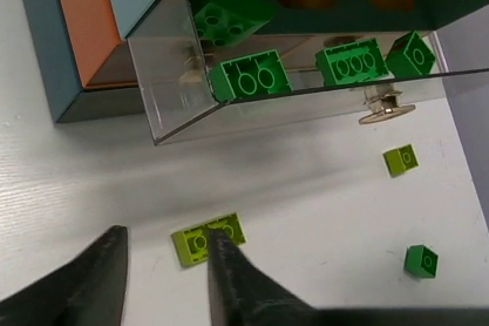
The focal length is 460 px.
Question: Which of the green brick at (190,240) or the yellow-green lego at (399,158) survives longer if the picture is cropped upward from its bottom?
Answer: The yellow-green lego

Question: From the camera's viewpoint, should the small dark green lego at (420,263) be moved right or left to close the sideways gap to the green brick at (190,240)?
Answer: Left

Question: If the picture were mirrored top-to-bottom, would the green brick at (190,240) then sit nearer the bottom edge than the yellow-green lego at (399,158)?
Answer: No

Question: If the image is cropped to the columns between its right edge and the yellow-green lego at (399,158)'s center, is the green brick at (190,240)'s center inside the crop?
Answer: No

